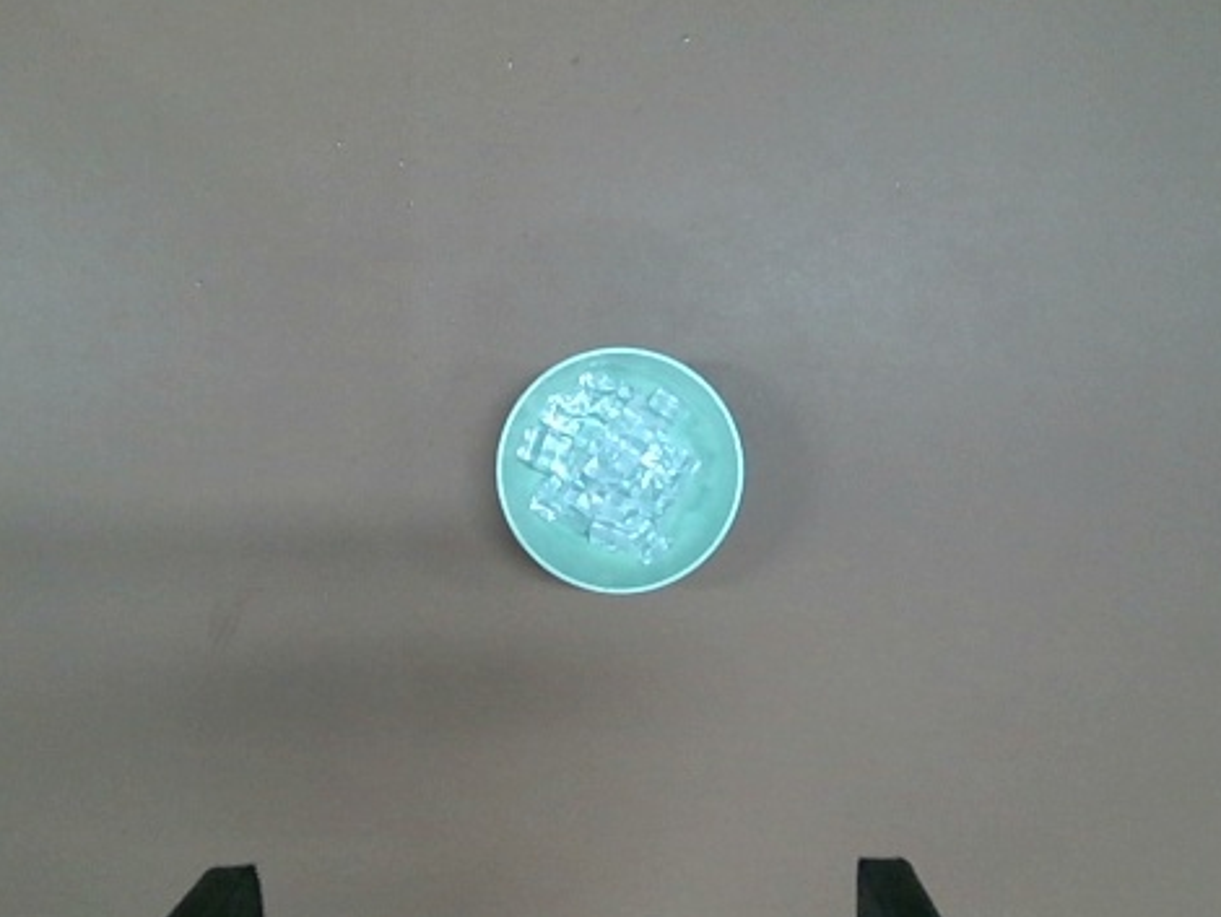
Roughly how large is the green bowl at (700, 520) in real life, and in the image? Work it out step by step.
Physical size ≈ 13.7 cm
Edge pixels: (497, 471), (744, 471)
Apparent size = 744 - 497 = 247 px
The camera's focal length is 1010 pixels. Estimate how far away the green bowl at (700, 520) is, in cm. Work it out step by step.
Distance from the camera = focal length × physical size / apparent size = 1010 × 13.7 / 247 = 56.0 cm
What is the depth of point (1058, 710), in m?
0.616
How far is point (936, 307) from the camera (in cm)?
58.6
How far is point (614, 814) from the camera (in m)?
0.629
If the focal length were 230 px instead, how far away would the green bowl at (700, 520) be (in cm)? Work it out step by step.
Distance from the camera = focal length × physical size / apparent size = 230 × 13.7 / 247 = 12.8 cm
